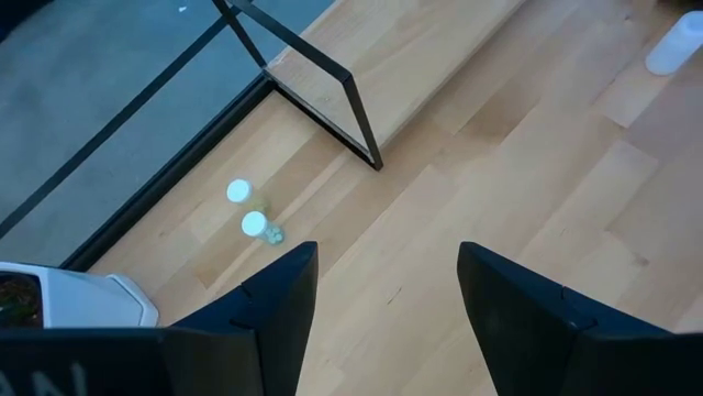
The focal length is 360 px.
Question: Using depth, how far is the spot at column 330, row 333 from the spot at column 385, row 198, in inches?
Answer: 6.4

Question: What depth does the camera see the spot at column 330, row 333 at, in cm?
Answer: 38.4

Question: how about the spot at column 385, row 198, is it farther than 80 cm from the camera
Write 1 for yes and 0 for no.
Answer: 0

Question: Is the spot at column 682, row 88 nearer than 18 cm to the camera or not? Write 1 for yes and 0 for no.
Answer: 0

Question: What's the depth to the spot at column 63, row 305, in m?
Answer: 0.315

